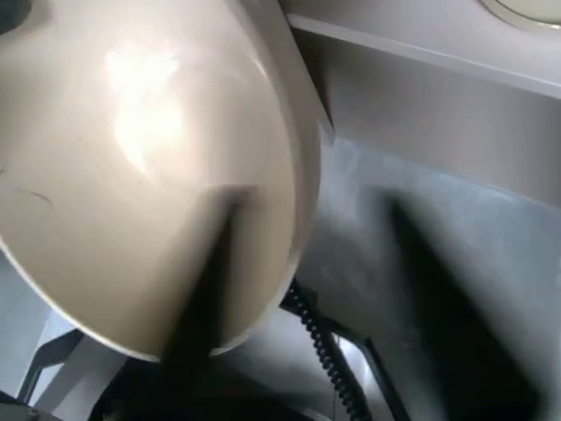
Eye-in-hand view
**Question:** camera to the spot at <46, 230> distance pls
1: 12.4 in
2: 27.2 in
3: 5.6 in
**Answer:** 3: 5.6 in

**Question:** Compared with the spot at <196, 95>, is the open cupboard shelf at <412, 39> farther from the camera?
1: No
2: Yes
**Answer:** 2: Yes

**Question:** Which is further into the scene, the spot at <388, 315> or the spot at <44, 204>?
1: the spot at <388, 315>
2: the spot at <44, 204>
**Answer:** 1: the spot at <388, 315>

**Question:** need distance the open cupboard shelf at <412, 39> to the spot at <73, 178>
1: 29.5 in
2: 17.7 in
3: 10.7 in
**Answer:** 3: 10.7 in

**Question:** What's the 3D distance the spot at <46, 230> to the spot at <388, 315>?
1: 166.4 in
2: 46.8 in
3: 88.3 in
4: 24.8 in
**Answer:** 4: 24.8 in

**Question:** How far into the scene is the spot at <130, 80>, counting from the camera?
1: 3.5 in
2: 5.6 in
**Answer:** 2: 5.6 in

